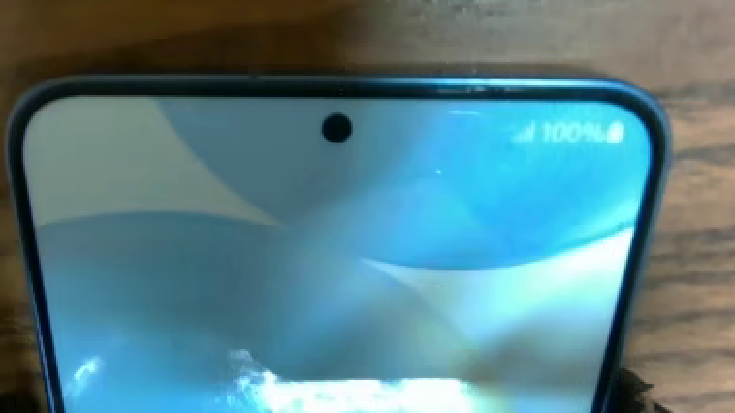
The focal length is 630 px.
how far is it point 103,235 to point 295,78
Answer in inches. 1.2 inches
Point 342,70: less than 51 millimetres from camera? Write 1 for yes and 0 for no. 0
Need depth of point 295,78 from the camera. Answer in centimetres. 7.4 centimetres
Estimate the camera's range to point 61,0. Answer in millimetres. 70 millimetres
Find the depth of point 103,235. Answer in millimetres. 75 millimetres
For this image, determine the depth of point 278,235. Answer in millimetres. 77 millimetres
